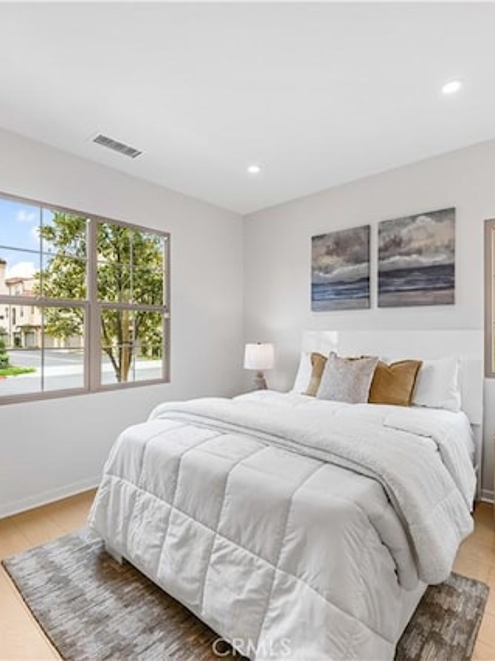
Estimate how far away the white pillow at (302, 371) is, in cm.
341.5
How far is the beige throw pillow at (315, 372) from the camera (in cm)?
325.6
